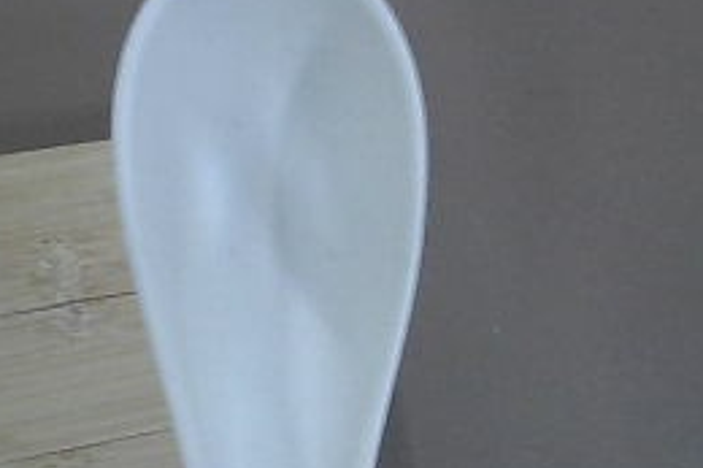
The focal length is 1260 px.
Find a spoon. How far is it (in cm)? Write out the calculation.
Pixel: (269, 87)
Edges: (152, 338), (401, 338)
Size in the image = 401 - 152 = 249 px
Actual size: about 3.3 cm
Distance = focal length * actual size / size in the image = 1260 * 3.3 / 249 = 16.7 cm
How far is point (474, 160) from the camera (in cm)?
31.0
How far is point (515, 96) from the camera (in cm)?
31.3
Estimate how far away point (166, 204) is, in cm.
16.5
